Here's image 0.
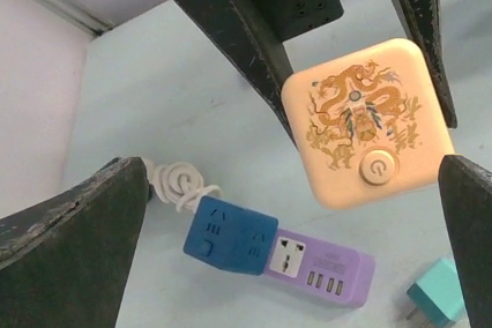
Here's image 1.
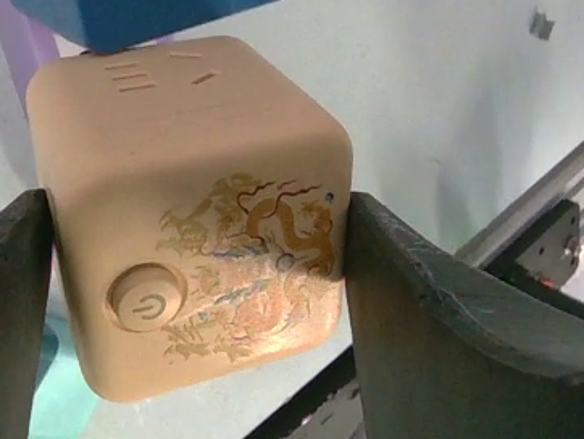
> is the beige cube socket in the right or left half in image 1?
left
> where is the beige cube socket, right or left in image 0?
right
